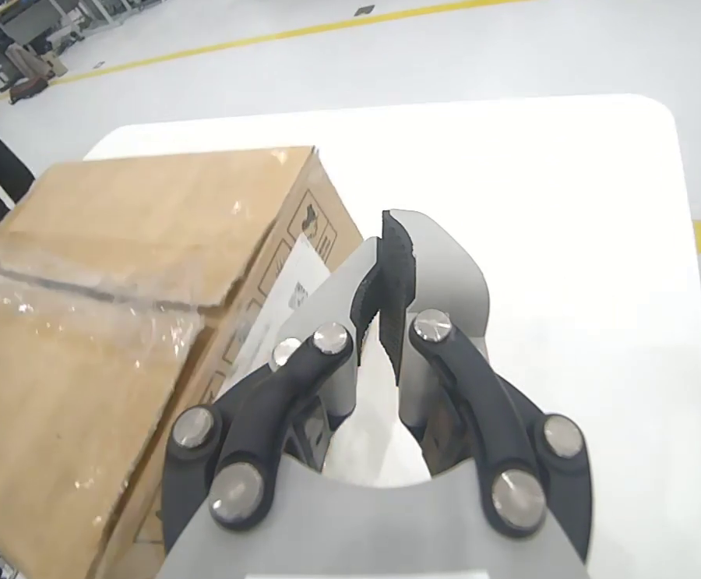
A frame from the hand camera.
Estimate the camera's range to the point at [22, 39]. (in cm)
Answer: approx. 371.9 cm
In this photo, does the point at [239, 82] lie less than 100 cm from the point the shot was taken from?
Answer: nope
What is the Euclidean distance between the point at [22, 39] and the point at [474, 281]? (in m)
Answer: approx. 5.721 m
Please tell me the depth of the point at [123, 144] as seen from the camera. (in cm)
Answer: approx. 73.5 cm
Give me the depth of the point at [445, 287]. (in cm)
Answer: approx. 9.9 cm
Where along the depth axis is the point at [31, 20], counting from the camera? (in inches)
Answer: approx. 146.3 in
